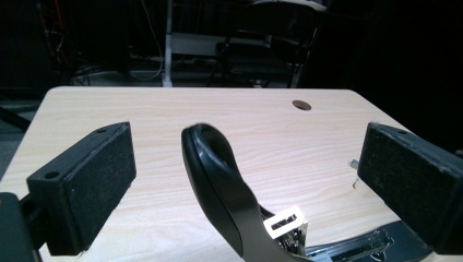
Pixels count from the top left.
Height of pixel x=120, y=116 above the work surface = 0.000 meters
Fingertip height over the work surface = 0.208 meters
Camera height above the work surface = 0.274 meters
